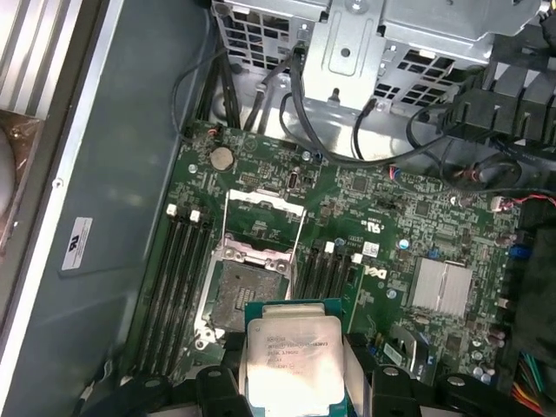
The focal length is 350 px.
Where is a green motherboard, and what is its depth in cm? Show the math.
Pixel: (412, 261)
Endpoints: (153, 245), (491, 326)
Apparent span = sqrt((491 - 153)**2 + (326 - 245)**2) = 348 px
Physical span ~ 30.0 cm
Depth = focal length * physical span / apparent span = 350 * 30.0 / 348 = 30.2 cm
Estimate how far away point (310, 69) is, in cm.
22.6
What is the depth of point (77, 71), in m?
0.158
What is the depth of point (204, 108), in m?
0.323
